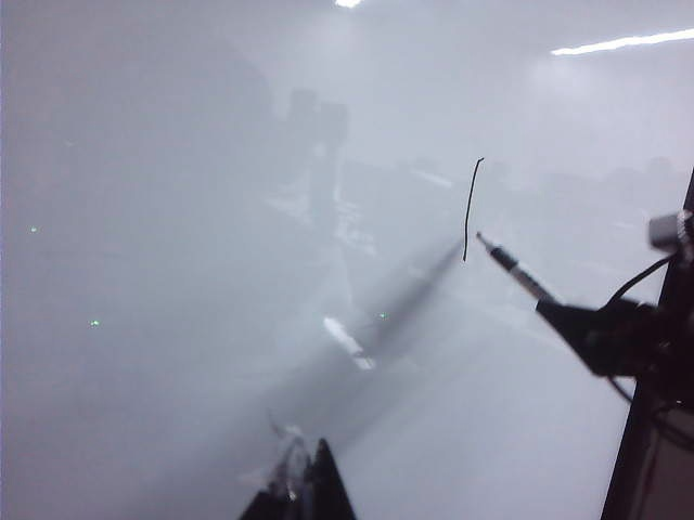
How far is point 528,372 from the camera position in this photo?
0.539 m

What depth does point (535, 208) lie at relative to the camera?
0.486m

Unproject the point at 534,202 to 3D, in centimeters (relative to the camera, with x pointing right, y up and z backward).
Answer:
(17.4, 5.8, -48.3)

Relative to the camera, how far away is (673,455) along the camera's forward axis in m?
1.482

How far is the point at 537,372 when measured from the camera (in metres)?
0.548

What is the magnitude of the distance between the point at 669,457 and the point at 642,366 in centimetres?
145.8

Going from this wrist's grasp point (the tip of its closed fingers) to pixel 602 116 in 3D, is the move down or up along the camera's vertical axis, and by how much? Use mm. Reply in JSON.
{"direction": "up", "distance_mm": 187}

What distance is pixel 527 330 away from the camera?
0.522 m

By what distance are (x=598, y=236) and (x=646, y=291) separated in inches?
4.79

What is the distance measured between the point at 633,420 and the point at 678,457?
3.485 ft

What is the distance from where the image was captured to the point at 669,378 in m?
0.332

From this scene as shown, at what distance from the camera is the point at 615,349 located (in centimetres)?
35.7

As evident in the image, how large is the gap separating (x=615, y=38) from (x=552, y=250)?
0.221 metres

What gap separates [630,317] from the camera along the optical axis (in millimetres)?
358

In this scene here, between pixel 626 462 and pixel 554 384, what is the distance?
0.239m

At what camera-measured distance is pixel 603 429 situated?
2.136 feet

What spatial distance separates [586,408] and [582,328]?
0.298m

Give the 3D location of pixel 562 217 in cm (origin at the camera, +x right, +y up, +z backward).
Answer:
(21.3, 4.6, -51.1)

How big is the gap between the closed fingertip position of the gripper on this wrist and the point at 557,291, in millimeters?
492

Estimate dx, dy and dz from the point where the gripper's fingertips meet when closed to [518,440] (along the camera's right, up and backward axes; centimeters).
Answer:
(19.1, -16.3, -45.9)

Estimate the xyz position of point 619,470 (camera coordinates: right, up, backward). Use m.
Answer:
(0.372, -0.296, -0.697)
